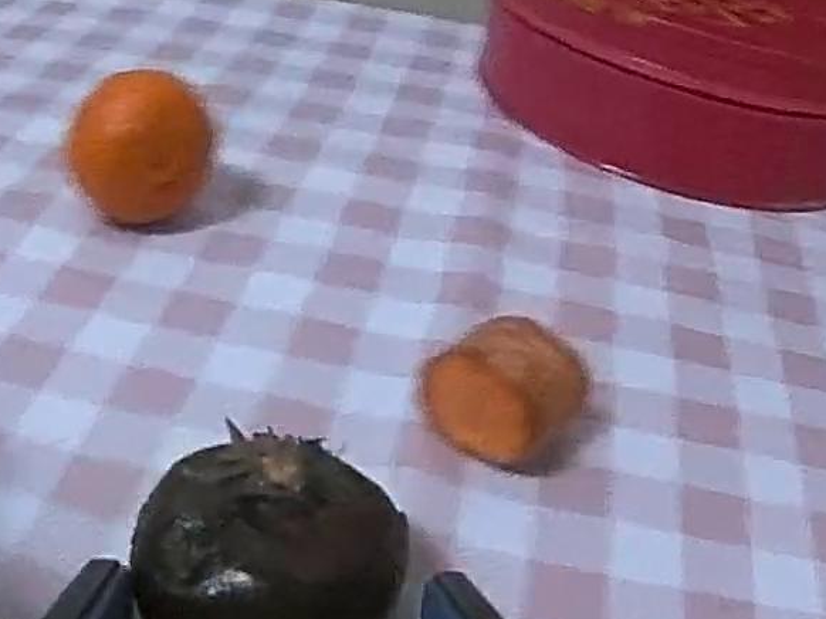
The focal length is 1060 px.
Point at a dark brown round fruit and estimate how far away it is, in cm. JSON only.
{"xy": [264, 564], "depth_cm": 13.0}
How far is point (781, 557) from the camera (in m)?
0.188
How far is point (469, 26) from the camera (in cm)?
41.0
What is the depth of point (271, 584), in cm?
13.0
